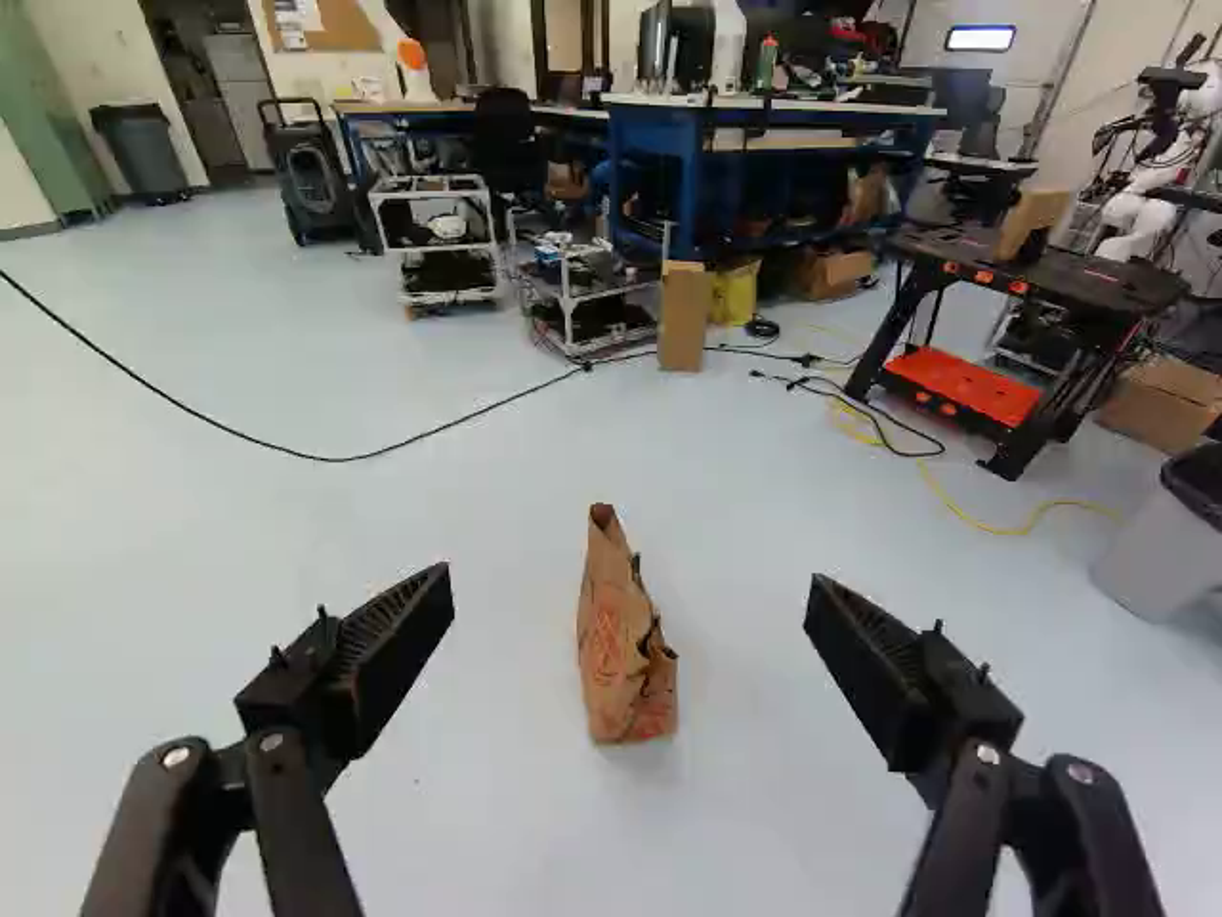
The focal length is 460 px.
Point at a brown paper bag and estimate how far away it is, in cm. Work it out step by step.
Pixel: (621, 660)
Edge pixels: (610, 505), (636, 741)
Apparent span = √((636 - 610)² + (741 - 505)²) = 237 px
Physical span ≈ 45.7 cm
Distance = focal length × physical span / apparent span = 460 × 45.7 / 237 = 88.7 cm
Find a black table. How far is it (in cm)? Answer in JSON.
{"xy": [1104, 281], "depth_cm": 133.8}
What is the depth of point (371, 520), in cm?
137.8
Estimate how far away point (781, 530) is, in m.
1.367
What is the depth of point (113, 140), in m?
4.303
